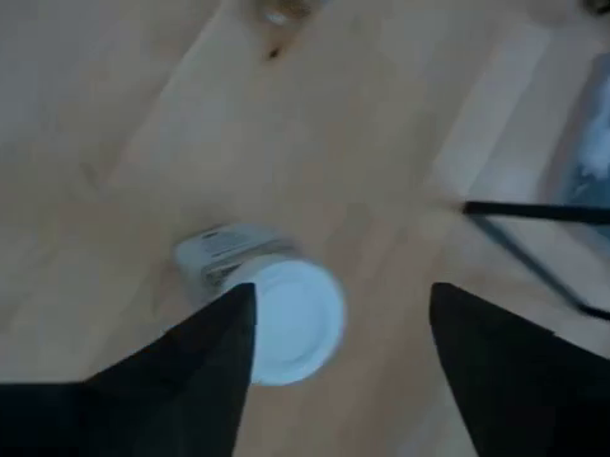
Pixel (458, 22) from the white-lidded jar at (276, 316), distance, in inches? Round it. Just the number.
10
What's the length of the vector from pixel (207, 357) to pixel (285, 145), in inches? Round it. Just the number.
8
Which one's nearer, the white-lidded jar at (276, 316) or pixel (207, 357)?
pixel (207, 357)
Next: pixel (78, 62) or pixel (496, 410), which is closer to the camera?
pixel (496, 410)
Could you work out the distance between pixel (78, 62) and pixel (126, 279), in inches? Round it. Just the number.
4
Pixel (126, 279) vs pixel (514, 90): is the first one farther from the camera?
No.
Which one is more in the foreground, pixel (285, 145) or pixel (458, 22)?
pixel (285, 145)
